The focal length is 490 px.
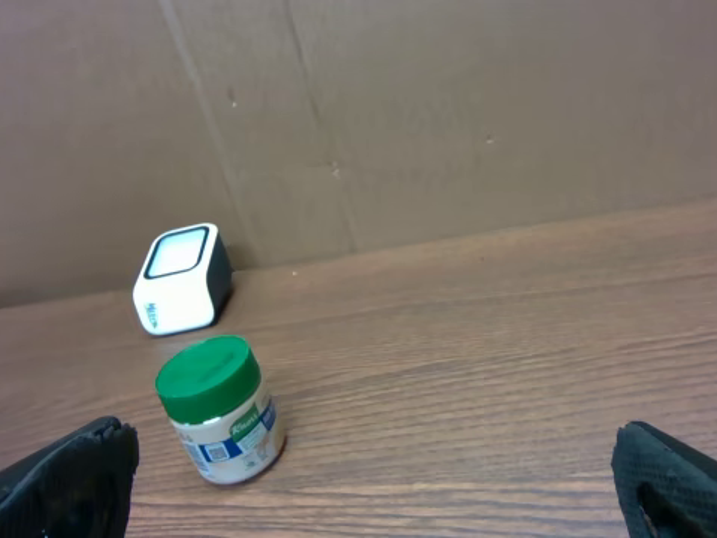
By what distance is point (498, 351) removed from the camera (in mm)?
396

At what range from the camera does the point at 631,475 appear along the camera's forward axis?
86mm

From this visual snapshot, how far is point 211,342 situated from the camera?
358 mm

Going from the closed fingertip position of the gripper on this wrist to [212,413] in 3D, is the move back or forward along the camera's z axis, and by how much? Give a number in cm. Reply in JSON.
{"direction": "forward", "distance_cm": 21.8}

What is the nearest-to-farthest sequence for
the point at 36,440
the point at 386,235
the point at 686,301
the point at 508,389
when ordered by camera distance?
the point at 508,389
the point at 686,301
the point at 36,440
the point at 386,235

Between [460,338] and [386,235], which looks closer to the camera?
[460,338]

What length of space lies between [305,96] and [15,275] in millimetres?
586

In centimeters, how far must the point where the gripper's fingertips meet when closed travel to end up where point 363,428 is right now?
27.7

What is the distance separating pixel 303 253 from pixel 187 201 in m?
0.174

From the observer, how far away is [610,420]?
0.305 metres

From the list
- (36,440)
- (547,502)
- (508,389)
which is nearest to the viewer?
(547,502)

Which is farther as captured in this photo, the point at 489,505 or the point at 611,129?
the point at 611,129

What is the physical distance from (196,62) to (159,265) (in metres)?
0.245

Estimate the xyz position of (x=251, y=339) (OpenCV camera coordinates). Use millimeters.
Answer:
(-112, 75, 520)

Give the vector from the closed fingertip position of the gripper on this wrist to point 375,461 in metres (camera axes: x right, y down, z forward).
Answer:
(0.007, 0.096, 0.234)

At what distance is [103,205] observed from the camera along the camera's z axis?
2.324 ft

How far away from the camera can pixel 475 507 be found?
27.8 cm

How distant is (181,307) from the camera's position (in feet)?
1.833

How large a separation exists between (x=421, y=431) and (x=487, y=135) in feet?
1.192

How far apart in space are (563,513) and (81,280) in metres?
0.768

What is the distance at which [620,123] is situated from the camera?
1.720ft

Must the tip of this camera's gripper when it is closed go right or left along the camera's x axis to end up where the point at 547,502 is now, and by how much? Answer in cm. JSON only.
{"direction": "right", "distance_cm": 10.2}

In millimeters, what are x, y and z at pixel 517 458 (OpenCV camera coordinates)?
(100, 119, 300)

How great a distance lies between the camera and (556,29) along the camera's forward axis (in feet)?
1.623

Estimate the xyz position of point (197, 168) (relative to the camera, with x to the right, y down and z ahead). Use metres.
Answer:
(-0.211, -0.133, 0.649)

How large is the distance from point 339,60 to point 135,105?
10.76 inches

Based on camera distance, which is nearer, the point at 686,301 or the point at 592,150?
the point at 686,301
